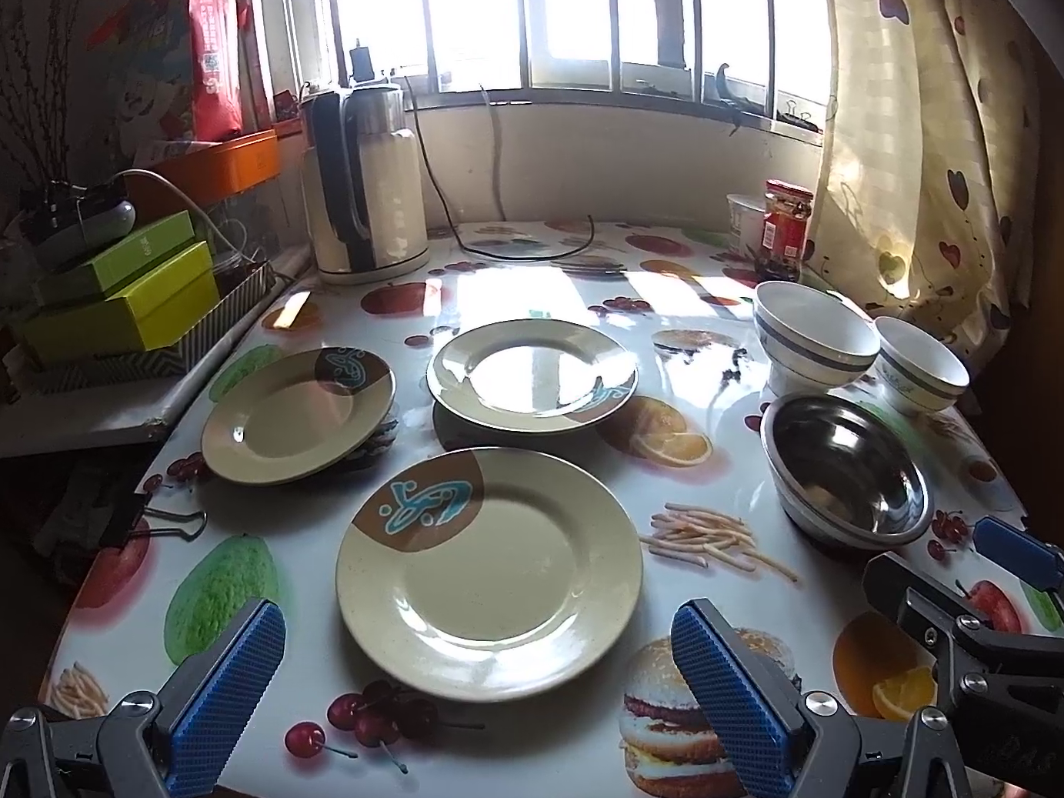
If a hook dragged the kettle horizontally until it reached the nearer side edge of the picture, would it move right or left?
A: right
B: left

B

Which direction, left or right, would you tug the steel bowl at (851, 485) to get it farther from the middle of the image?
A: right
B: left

A

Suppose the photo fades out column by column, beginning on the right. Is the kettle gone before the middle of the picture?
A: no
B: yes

A

